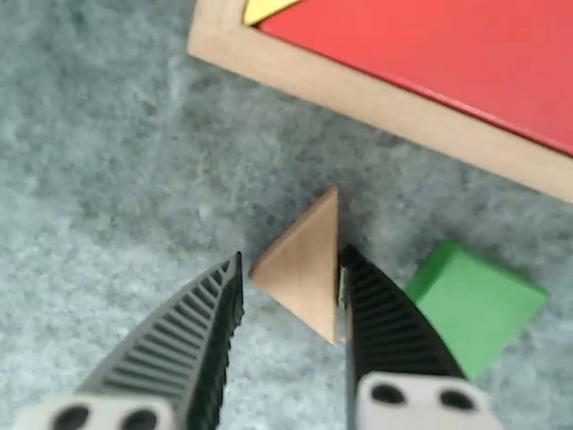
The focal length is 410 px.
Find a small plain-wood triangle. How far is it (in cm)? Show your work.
Pixel: (301, 268)
Opposite edges: (254, 265), (337, 265)
Size in pixels = 337 - 254 = 83 px
Physical size ≈ 2.6 cm
Depth = focal length * physical size / size in pixels = 410 * 2.6 / 83 = 12.8 cm
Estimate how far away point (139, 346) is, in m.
0.088
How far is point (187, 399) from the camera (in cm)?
7.6
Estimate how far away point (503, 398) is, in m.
0.145
